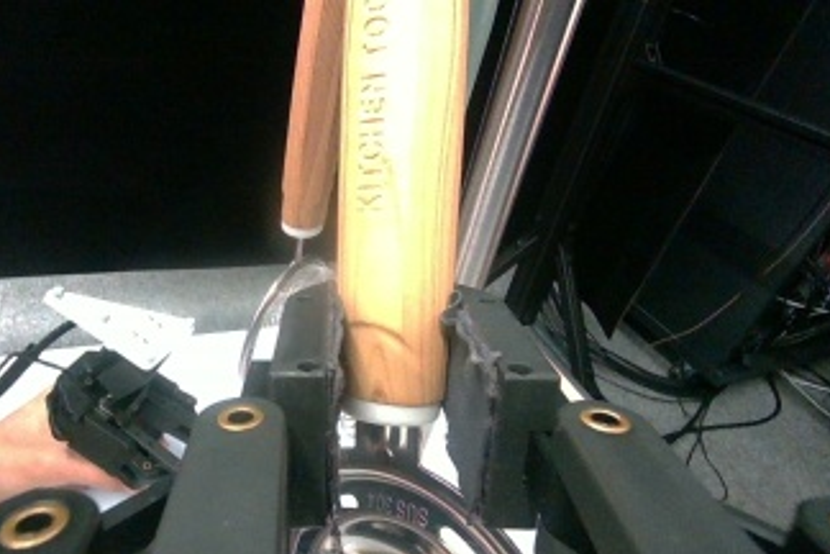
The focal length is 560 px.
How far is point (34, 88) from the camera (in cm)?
105.1
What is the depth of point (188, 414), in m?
0.390
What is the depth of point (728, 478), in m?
1.346
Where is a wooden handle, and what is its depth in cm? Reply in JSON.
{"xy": [406, 65], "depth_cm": 9.3}
